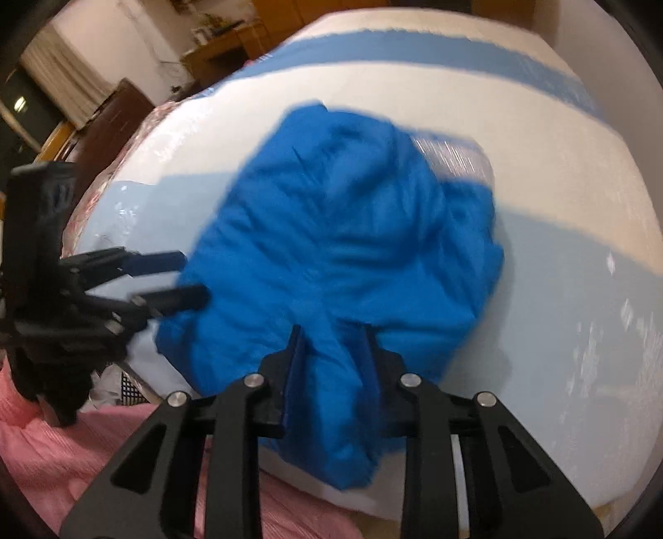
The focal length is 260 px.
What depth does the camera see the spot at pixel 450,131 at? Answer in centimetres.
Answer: 25.8 centimetres
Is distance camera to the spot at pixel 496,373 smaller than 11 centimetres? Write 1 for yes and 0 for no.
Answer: 0
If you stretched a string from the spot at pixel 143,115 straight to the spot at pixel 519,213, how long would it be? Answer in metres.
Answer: 2.895 metres
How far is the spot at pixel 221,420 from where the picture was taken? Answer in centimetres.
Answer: 6.1 centimetres
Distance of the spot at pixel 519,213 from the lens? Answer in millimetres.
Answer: 203 millimetres
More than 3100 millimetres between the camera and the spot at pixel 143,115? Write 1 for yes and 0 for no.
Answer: 0
